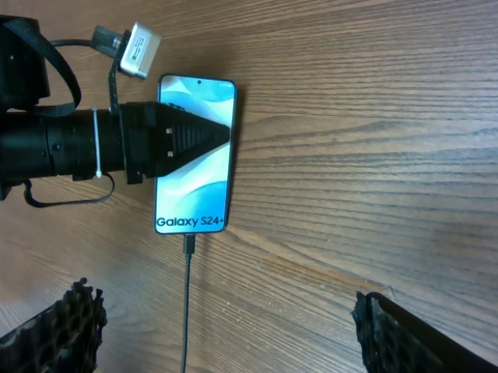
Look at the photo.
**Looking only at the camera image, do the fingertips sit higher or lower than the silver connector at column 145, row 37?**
Lower

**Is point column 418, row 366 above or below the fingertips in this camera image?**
Below

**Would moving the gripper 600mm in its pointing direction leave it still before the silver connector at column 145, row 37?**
No

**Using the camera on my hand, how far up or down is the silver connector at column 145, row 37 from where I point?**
67mm up

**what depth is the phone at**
342mm

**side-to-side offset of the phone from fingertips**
47mm to the left

